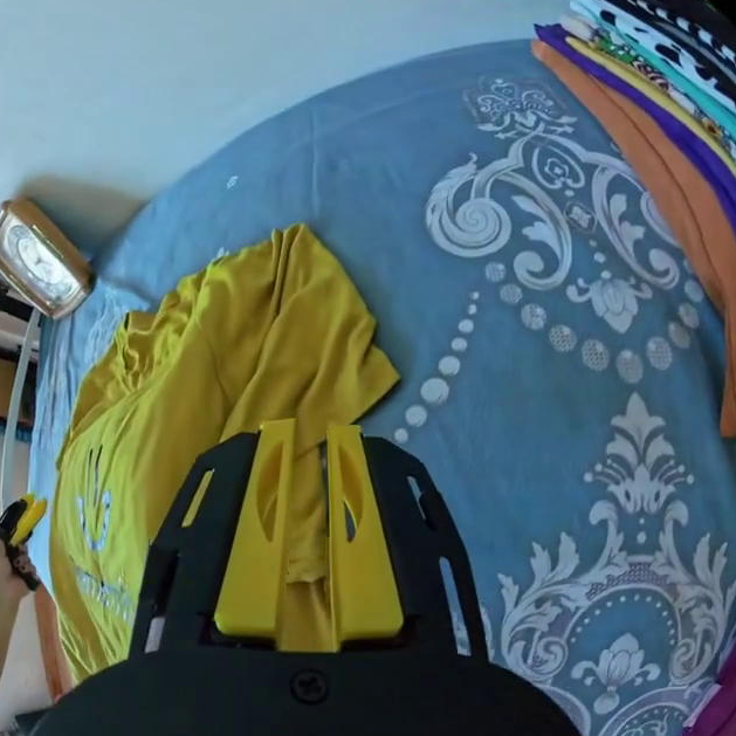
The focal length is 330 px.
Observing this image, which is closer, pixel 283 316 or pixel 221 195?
pixel 283 316

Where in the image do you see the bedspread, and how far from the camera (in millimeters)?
[565,249], 304 millimeters

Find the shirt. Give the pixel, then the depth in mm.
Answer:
[238, 355], 410 mm

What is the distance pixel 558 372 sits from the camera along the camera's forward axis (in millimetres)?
277

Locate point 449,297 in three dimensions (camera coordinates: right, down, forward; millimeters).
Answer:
(86, -74, 342)

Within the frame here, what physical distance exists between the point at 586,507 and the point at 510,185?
343 millimetres

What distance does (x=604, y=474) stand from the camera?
23.3cm

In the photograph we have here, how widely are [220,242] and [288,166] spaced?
7.17 inches

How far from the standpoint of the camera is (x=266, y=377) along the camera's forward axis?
14.61 inches

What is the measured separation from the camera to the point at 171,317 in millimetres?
545

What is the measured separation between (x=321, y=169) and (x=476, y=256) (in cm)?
30.5

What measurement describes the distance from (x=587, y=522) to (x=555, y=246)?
10.29 inches

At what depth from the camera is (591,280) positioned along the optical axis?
0.286 m

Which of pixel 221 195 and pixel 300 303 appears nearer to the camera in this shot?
pixel 300 303

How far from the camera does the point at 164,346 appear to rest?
21.06 inches

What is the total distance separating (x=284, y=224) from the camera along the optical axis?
1.572 ft

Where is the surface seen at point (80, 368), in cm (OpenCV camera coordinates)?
(-90.9, -4.6, 79.6)

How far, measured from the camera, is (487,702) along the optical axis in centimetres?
3.5

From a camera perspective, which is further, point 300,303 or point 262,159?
point 262,159
